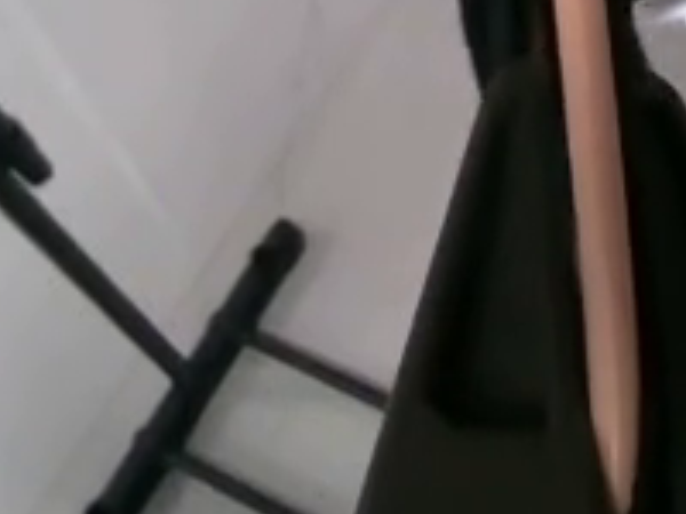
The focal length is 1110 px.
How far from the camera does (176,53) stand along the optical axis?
1418 millimetres

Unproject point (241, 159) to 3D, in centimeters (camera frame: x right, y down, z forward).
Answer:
(-11.7, -11.8, 134.5)

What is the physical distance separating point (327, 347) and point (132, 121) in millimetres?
390

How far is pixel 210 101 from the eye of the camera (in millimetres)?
1382

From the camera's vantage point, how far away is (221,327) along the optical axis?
1.231 metres

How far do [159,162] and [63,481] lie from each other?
374mm

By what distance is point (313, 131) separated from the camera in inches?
52.83

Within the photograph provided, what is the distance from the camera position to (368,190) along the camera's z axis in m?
1.296

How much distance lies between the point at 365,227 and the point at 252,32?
319mm

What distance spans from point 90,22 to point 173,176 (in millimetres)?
266

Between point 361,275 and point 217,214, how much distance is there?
0.626 feet

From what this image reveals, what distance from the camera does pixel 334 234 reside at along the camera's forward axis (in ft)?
4.208

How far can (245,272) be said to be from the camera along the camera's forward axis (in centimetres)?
125.3

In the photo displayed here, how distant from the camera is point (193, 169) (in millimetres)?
1348

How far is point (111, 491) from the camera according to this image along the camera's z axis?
117.8 centimetres

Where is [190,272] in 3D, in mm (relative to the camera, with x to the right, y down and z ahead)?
(-167, 15, 1293)

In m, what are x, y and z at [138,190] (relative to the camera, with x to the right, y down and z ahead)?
(-0.236, -0.081, 1.348)
